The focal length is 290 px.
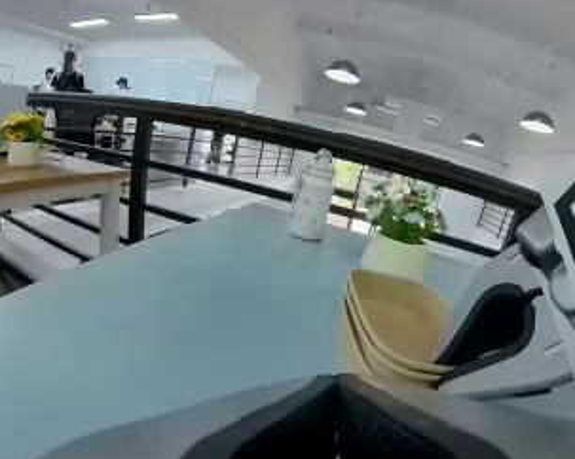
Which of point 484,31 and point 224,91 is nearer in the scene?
point 484,31

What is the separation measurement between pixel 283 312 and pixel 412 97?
667.1cm

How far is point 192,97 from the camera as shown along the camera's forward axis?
5390mm

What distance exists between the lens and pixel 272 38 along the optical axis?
4592mm

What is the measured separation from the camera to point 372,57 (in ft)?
15.961

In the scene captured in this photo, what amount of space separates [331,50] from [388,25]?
4.778 ft

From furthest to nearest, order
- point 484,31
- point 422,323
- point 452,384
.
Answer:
1. point 484,31
2. point 422,323
3. point 452,384

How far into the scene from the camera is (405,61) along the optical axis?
15.070 feet

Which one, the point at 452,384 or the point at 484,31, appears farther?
the point at 484,31

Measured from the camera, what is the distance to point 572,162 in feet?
0.322

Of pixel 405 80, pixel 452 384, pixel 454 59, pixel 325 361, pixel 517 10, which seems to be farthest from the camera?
pixel 405 80

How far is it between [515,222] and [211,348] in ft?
3.190

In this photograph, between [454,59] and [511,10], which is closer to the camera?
[511,10]

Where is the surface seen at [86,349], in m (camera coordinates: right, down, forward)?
(-0.176, 0.101, 0.217)

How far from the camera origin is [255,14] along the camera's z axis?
154.69 inches

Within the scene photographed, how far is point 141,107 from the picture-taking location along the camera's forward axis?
1021 millimetres

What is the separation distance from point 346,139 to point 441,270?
1.601ft

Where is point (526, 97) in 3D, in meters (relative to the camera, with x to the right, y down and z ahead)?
(4.375, -2.542, 3.965)

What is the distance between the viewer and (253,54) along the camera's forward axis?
4.497 meters

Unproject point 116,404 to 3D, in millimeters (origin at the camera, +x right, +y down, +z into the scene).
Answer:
(-127, 124, 177)

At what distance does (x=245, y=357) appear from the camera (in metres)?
0.255

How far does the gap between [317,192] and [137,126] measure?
0.858 meters

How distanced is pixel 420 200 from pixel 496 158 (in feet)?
22.490
